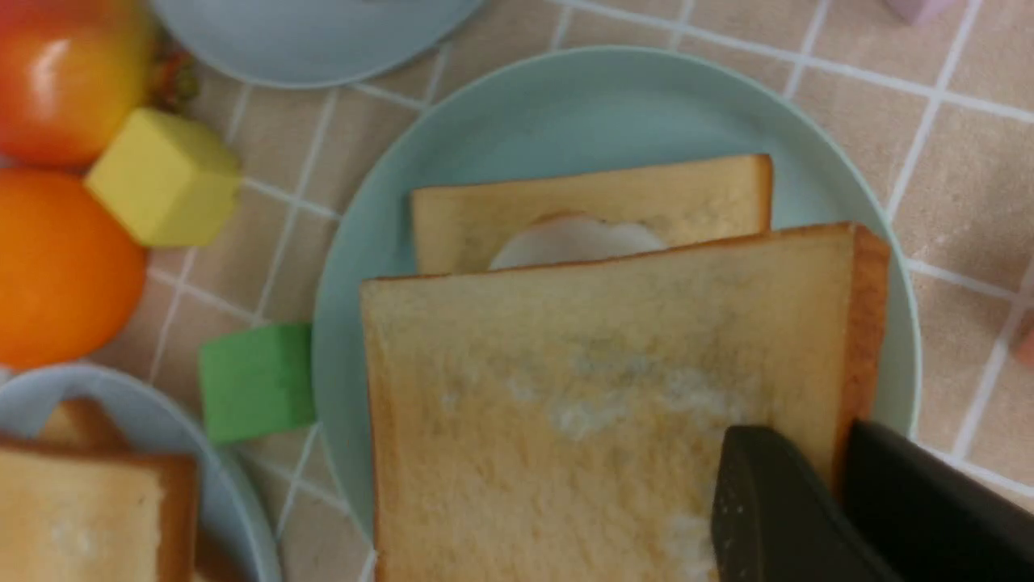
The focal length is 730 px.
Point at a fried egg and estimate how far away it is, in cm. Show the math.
Pixel: (573, 238)
Opposite edges: (504, 245), (652, 231)
Size in the image = √((652 - 504)² + (245 - 231)²) = 149 px
Physical size ≈ 4.3 cm
Depth = focal length · physical size / size in the image = 730 · 4.3 / 149 = 21.1 cm
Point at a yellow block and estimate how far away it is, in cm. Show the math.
Pixel: (166, 178)
Opposite edges: (131, 233), (207, 127)
Size in the image = √((207 - 131)² + (233 - 127)²) = 130 px
Physical size ≈ 5.3 cm
Depth = focal length · physical size / size in the image = 730 · 5.3 / 130 = 29.8 cm
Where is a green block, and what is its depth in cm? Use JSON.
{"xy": [257, 379], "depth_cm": 25.1}
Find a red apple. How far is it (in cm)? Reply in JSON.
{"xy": [64, 73], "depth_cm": 25.6}
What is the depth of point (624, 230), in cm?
20.3
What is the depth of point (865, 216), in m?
0.205
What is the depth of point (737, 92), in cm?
21.9
